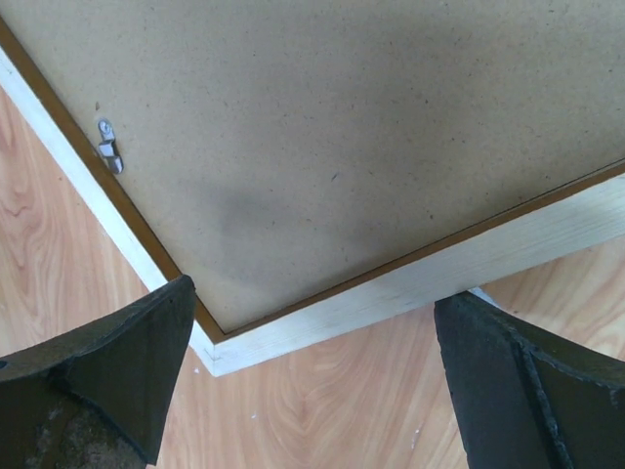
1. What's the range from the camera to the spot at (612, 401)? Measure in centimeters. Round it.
About 6 cm
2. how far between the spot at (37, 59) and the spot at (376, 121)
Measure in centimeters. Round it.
About 14 cm
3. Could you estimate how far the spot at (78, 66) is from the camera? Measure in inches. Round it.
About 7 in
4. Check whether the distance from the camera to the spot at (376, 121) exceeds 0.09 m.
Yes
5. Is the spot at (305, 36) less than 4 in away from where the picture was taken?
No
